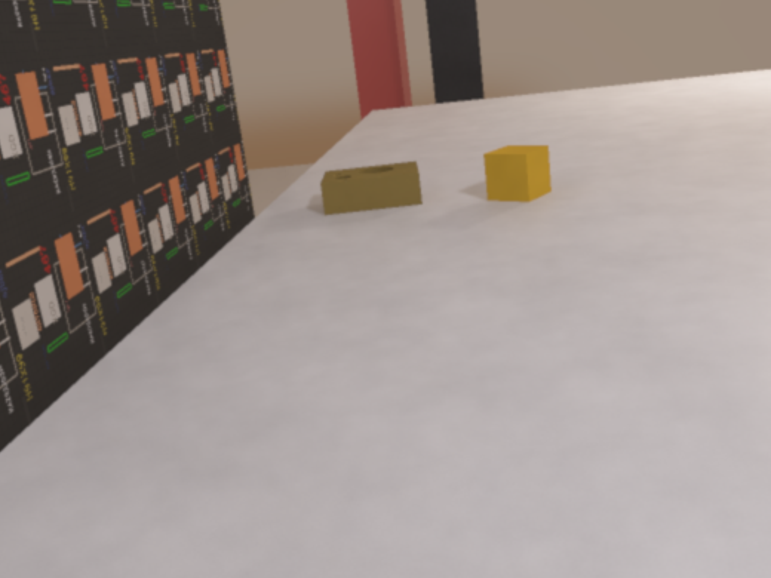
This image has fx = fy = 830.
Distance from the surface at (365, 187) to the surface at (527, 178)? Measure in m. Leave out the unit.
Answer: 0.14
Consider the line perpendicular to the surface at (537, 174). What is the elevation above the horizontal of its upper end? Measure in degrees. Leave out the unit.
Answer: 0
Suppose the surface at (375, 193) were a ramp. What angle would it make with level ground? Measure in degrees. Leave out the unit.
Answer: 90
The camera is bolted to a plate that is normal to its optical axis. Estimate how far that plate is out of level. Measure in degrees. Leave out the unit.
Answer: 73
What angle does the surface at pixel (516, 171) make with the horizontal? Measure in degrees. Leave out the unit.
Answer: 90
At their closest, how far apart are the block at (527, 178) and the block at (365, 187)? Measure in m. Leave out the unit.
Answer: 0.06
